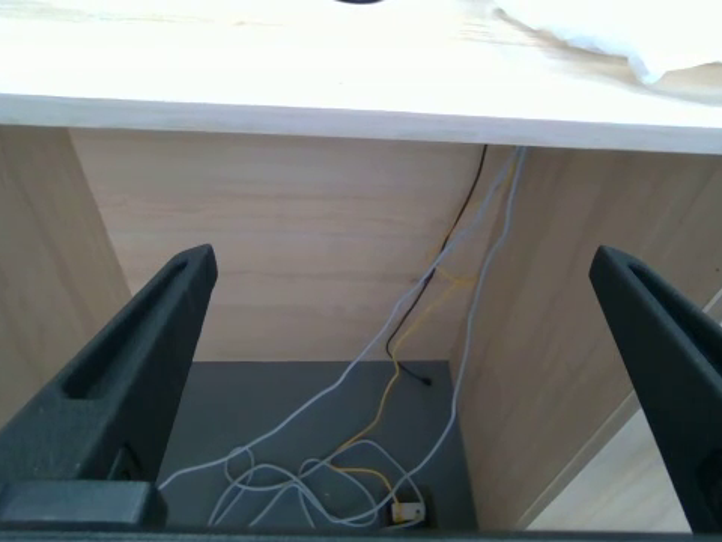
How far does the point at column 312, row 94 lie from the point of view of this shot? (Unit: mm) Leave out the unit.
243
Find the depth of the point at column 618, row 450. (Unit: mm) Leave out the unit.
607
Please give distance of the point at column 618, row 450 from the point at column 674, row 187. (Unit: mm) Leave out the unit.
327
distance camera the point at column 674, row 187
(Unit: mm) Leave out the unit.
491
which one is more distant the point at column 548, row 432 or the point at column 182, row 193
point at column 182, row 193
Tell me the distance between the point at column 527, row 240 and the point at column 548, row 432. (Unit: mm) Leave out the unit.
304
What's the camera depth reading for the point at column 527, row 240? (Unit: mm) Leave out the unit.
821
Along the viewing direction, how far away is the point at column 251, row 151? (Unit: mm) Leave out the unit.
832
